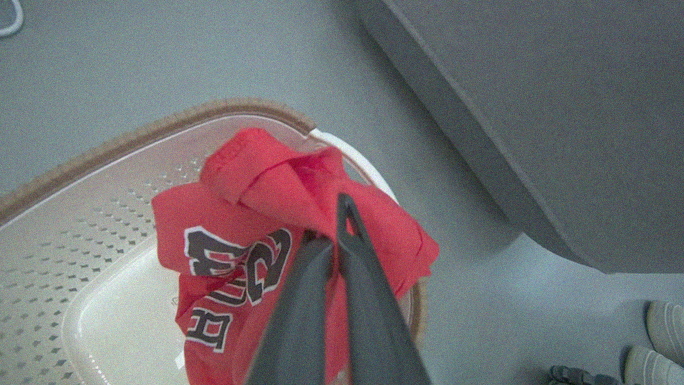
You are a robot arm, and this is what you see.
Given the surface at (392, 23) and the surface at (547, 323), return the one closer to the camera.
the surface at (392, 23)

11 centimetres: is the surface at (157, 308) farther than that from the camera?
yes

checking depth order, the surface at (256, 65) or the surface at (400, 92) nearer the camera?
the surface at (256, 65)

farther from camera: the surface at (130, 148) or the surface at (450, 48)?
the surface at (450, 48)

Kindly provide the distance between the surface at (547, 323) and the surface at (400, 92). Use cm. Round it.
roughly 44 centimetres

